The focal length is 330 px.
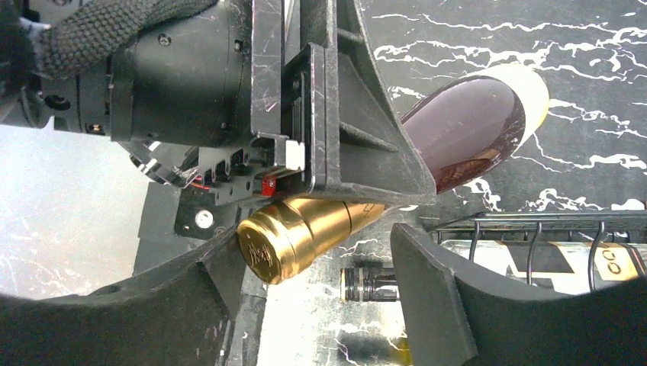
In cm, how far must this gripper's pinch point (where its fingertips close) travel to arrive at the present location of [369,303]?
21.9

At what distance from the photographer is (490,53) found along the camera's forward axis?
1.212 feet

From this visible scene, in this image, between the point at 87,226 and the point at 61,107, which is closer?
the point at 61,107

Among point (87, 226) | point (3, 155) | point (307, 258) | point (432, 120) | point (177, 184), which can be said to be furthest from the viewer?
point (3, 155)

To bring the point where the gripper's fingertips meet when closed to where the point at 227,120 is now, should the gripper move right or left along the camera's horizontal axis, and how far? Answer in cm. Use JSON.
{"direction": "left", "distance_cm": 3.2}

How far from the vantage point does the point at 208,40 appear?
0.10m

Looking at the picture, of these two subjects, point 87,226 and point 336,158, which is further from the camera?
point 87,226

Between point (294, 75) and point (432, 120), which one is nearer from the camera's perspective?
point (294, 75)

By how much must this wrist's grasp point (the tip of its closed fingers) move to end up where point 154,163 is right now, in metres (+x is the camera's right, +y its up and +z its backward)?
(-0.122, 0.036, -0.092)

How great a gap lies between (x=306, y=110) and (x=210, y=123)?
1.39 inches

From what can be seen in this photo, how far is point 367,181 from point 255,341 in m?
0.29

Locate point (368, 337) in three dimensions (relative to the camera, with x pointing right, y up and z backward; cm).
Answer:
(4.4, -15.3, -33.3)

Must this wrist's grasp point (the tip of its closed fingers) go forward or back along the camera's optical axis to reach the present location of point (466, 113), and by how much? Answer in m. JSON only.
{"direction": "forward", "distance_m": 0.066}

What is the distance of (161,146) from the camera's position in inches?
9.50

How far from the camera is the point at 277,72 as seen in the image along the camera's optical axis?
4.22 inches

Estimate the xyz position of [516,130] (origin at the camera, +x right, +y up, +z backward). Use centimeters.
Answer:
(13.2, 3.9, -22.6)

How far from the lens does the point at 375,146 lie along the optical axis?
0.14m

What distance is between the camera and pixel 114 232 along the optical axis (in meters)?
0.38

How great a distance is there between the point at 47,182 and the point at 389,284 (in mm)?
415

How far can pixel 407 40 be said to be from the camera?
1.252 ft

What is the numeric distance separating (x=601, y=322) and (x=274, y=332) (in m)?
0.34

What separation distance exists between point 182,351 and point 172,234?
32.0 centimetres

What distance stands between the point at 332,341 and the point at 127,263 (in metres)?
0.24

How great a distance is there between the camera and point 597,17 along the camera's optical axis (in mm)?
364

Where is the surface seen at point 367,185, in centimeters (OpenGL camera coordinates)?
(1.7, 0.0, -13.1)

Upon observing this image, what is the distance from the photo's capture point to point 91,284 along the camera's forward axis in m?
0.37

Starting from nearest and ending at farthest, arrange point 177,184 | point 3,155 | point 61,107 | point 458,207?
point 61,107 → point 177,184 → point 458,207 → point 3,155
